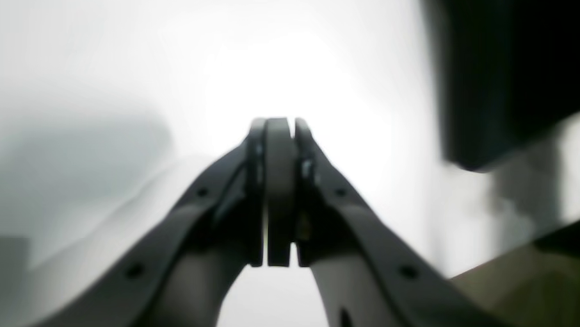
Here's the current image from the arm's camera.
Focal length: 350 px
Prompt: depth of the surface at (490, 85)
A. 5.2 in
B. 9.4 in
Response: B

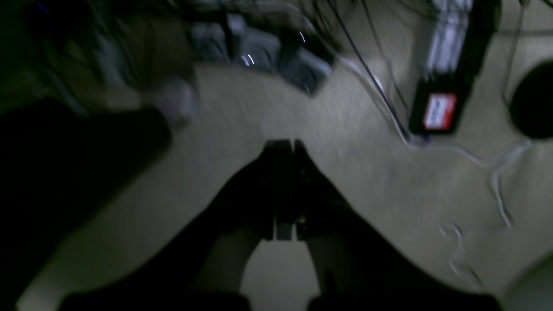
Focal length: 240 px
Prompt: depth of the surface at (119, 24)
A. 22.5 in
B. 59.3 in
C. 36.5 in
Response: A

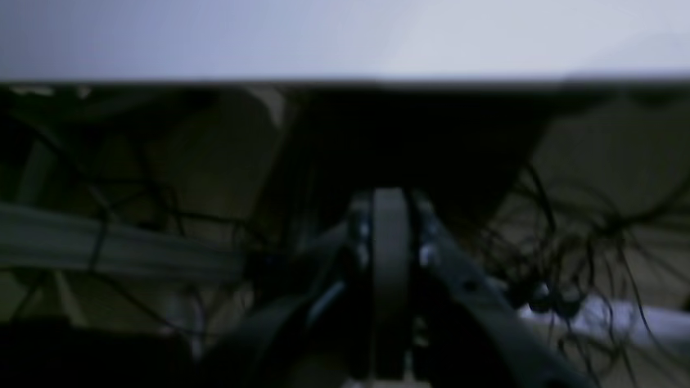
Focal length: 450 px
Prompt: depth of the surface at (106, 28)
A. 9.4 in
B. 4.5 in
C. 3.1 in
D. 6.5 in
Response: A

